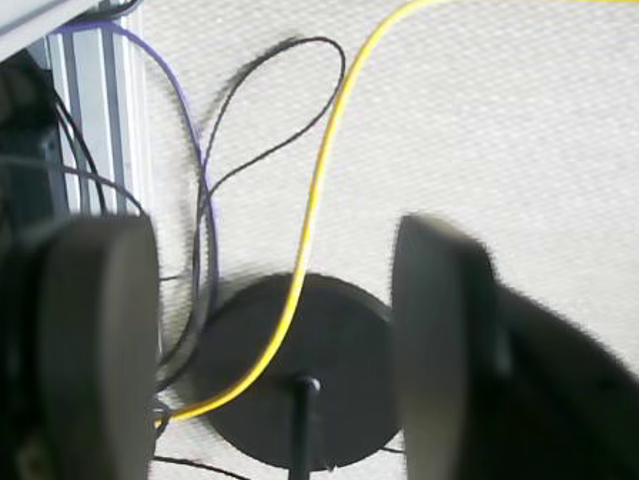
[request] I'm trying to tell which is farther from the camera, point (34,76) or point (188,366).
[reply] Point (188,366).
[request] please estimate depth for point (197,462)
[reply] 822 mm.
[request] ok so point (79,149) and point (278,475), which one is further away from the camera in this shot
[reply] Point (278,475).
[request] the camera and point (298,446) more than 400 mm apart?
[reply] Yes.
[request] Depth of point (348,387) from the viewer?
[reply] 735 mm.
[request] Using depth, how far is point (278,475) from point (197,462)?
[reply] 89 mm.
